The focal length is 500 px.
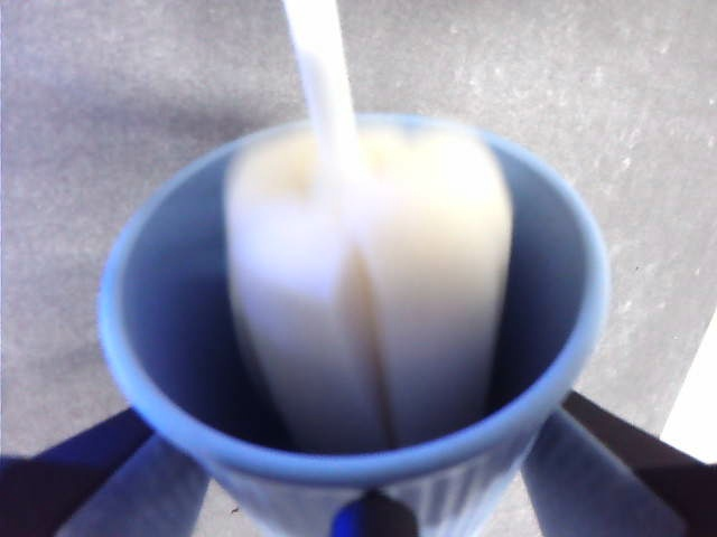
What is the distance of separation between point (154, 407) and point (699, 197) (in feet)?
1.804

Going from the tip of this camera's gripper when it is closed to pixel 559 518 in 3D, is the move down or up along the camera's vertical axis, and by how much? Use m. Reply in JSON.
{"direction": "down", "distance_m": 0.022}

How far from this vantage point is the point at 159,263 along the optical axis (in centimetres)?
9.1

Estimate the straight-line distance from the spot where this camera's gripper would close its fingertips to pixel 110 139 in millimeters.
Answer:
101

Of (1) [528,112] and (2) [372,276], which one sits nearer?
(2) [372,276]

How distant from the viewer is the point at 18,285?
0.152m

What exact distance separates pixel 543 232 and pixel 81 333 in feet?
0.496

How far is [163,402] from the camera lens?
0.220 ft

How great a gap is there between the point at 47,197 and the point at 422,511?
0.137 m

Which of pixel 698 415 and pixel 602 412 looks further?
pixel 698 415

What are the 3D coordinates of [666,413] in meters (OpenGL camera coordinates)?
(0.428, -0.211, -0.728)

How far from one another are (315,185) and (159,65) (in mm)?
84

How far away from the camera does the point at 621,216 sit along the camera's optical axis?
0.395 meters

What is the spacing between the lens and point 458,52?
22.4cm

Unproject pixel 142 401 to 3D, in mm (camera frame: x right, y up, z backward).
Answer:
(-29, -18, -66)

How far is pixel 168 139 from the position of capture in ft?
0.531

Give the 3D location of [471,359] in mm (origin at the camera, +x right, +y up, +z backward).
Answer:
(20, -18, -100)

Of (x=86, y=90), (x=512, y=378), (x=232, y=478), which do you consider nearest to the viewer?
(x=232, y=478)

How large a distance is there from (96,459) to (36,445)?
0.126 m

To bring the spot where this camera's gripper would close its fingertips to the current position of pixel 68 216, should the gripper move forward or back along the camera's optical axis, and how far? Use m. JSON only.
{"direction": "forward", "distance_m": 0.019}

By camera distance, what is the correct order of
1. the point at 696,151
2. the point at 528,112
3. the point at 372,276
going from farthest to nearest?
the point at 696,151, the point at 528,112, the point at 372,276

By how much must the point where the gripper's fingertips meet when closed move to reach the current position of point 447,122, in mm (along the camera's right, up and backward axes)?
(38, 94, -104)

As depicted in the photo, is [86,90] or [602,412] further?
[86,90]

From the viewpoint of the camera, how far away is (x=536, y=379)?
103 mm

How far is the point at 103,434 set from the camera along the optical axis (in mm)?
87

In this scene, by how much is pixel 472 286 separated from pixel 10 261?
13.4 centimetres

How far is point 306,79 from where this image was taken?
0.591 feet
